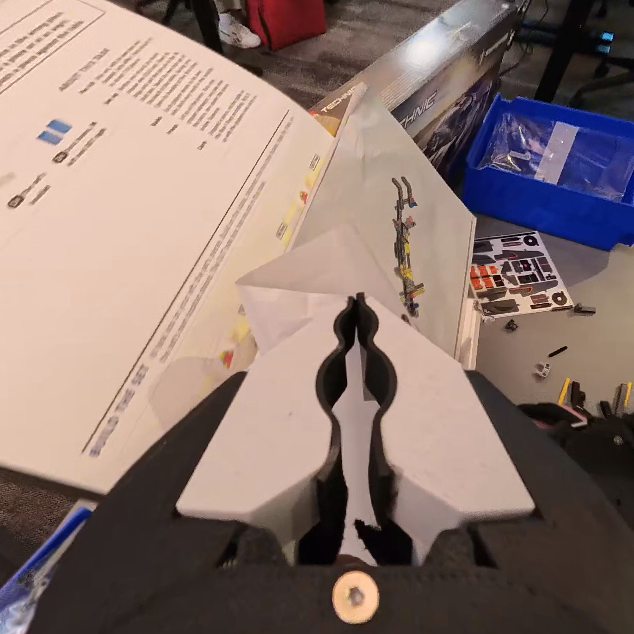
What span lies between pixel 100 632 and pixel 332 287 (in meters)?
0.148

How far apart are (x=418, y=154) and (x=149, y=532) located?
39.3cm

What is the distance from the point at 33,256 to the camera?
0.198 metres

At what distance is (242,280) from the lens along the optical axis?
0.594 ft

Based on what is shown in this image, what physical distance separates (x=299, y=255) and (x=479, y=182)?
0.530 metres

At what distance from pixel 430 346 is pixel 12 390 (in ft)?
0.573

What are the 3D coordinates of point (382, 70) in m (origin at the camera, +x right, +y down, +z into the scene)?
(0.079, -0.281, 0.440)

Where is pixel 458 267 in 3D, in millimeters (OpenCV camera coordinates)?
(148, -49, 371)

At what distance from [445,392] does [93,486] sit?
15.7cm

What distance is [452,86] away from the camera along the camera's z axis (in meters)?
0.477

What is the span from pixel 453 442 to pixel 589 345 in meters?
0.579

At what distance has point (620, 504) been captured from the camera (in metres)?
0.216

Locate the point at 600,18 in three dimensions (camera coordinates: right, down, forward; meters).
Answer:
(1.923, -1.999, 2.423)

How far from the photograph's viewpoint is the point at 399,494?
65mm

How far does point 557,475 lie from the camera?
0.205 ft

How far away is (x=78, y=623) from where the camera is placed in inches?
2.04

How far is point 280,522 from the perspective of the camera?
0.214 ft

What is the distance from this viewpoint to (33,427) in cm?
16.7
